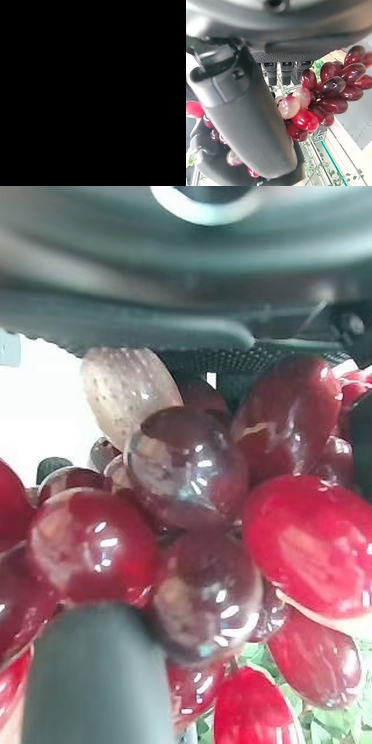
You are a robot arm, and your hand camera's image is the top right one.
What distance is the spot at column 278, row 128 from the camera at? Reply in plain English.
The depth is 6.7 cm.
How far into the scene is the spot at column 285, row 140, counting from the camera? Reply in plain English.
Maybe 7.2 cm.
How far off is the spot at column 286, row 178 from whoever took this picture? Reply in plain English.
14.1 cm, roughly.
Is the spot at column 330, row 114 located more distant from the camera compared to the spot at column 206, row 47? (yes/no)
Yes.
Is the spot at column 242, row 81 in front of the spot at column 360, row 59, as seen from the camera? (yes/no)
Yes.
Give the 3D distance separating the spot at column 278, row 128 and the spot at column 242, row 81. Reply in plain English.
Estimated: 3.4 cm.
